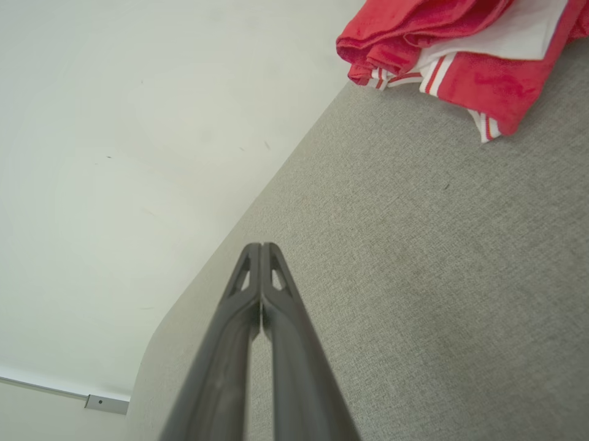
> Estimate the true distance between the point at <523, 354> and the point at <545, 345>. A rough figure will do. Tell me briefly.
I'd say 9 millimeters.
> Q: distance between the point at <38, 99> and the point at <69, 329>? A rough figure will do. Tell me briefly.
Best guess: 574 millimeters.
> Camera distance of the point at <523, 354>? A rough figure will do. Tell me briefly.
Around 133 millimeters.
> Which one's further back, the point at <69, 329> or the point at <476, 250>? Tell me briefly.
The farther one is the point at <69, 329>.
